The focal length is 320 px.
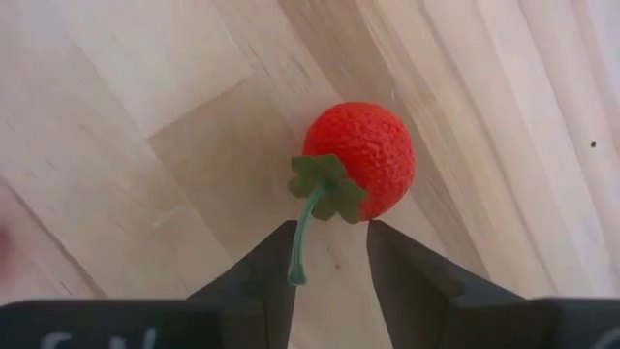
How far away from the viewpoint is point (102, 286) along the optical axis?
0.114 meters

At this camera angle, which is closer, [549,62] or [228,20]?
[228,20]

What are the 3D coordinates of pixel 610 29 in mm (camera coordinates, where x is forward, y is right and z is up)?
(140, 137, 66)

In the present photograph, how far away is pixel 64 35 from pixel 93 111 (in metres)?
0.025

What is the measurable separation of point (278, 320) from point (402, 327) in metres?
0.032

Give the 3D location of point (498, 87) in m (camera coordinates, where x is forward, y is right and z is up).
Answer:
(0.134, 0.083, 0.038)

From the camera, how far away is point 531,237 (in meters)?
0.149

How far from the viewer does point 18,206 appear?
4.15 inches

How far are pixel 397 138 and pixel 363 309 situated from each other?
0.266ft

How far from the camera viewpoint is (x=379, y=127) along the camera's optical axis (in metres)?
0.096

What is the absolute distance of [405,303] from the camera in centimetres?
7.6

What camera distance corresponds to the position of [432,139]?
0.132 metres

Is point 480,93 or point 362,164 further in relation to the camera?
point 480,93

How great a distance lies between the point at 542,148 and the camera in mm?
143

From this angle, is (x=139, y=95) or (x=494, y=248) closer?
(x=139, y=95)

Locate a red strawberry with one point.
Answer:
(363, 154)

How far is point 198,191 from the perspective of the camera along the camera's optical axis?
116 millimetres

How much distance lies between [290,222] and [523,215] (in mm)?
116
